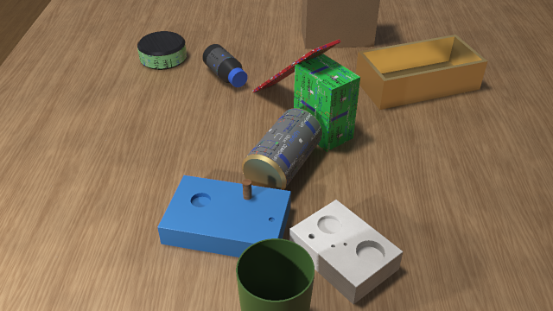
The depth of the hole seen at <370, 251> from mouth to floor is 0.011 m.
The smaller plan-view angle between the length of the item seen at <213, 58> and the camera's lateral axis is 57 degrees.
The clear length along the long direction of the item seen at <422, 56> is 0.175 m.
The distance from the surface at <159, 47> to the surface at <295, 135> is 0.363 m.
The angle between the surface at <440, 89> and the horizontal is 90 degrees.
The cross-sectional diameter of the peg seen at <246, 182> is 0.011 m.
